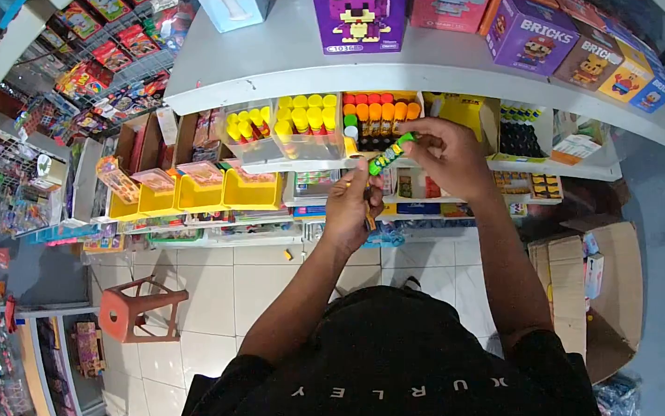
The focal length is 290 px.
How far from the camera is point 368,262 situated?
4.722 ft

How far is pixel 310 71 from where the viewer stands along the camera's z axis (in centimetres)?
27.4

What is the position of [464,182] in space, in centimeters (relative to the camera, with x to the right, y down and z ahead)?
(15.7, -3.3, 31.6)

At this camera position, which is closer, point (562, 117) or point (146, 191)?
point (562, 117)

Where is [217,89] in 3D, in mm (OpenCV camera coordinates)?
(-129, -138, 290)

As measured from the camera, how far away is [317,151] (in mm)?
500

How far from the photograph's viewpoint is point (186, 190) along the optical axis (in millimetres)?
829

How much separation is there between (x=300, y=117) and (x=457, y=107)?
12.20 inches

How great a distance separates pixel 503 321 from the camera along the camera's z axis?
337 mm

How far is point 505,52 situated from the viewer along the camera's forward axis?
22.9 cm

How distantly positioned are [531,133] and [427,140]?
0.318m

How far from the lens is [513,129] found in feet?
1.603

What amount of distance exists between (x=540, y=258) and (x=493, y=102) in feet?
2.153

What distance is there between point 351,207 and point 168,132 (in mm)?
845

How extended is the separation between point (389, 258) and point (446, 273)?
32.2cm

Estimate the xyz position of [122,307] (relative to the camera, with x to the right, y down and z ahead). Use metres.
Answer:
(-1.053, 0.457, 1.084)

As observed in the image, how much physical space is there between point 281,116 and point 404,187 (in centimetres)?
45.1

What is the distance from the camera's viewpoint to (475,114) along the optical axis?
1.639 ft

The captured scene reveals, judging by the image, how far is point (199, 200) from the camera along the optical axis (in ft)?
2.744
